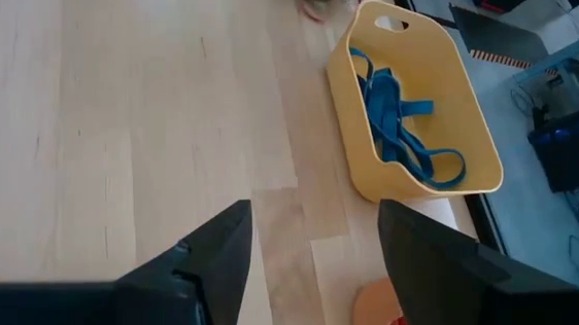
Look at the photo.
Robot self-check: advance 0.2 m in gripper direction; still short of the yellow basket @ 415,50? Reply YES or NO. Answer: YES
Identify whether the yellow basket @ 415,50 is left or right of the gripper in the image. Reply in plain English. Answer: Horizontally, the yellow basket @ 415,50 is offset from the gripper to the right.
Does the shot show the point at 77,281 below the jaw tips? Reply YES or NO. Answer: YES.
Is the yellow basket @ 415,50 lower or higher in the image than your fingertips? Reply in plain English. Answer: In the image, the yellow basket @ 415,50 appears higher than the fingertips.
